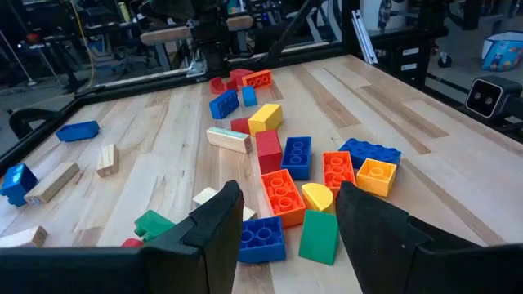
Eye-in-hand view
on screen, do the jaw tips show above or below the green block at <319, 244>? above
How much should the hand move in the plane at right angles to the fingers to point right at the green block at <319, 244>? right by 33 mm, then down by 86 mm
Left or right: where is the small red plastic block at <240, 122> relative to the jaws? left
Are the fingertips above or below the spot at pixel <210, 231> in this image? above
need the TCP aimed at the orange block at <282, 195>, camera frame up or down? down
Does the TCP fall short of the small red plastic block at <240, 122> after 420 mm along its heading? no
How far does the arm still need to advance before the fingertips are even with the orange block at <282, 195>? about 112 mm
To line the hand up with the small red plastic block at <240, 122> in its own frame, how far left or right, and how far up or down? left by 43 mm, then down by 34 mm
